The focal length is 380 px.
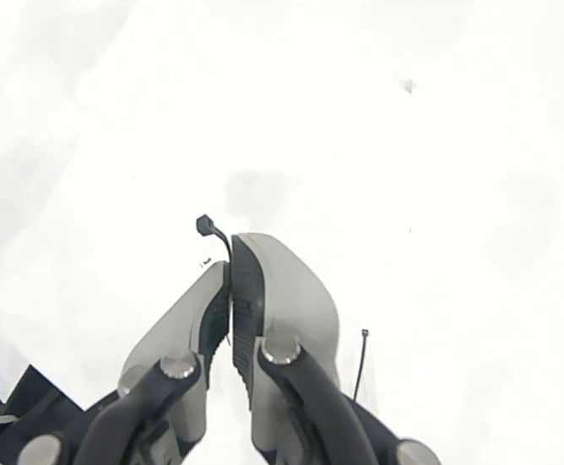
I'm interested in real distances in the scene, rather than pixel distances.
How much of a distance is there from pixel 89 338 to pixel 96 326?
0.054ft

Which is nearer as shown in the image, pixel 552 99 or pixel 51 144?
pixel 552 99

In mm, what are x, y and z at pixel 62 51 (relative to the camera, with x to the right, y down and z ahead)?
(-194, -159, 318)

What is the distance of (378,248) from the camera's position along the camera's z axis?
12.45 inches

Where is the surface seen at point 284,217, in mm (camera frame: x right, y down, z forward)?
(-1, -11, 320)

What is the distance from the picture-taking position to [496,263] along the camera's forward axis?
311 millimetres

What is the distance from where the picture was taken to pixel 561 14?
0.960 ft

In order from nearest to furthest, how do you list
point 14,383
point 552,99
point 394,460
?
point 394,460 < point 552,99 < point 14,383

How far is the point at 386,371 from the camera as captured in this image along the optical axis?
0.325 meters

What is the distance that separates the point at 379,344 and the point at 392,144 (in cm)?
16.1

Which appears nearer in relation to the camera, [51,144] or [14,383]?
[51,144]

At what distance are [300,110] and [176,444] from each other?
27.5cm

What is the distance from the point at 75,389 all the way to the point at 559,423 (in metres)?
0.426

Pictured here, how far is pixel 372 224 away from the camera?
1.033ft

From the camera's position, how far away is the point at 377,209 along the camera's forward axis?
31.4cm

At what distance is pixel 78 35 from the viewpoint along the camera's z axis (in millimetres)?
316

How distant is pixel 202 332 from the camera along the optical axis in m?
0.094

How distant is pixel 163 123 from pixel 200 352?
27.2cm

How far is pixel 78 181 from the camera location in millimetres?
328

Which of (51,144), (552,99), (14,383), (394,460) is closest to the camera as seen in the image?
(394,460)

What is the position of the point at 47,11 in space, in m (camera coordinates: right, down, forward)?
(-0.206, -0.192, 0.315)

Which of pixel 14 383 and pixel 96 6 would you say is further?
pixel 14 383

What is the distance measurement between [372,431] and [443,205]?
0.261m
